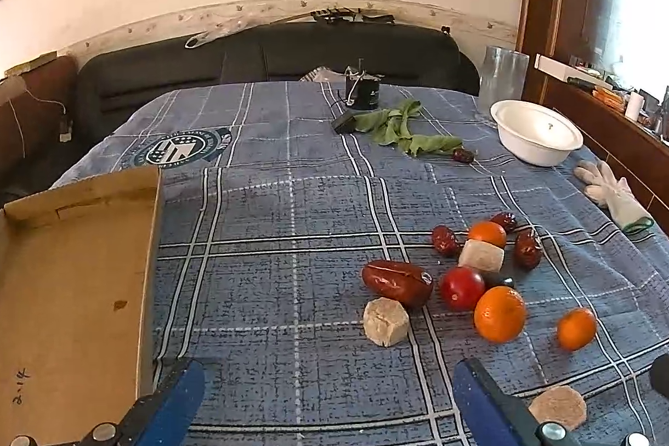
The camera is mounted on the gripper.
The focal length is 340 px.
What's the 3D distance the red tomato at [462, 288] to the big brown date-like fruit at [397, 282]? Roughly 44 millimeters.
Does the big brown date-like fruit measure less than 12 millimeters from side to side? Yes or no? no
Estimate the distance from the camera to the red tomato. Its depth is about 208 millimeters.
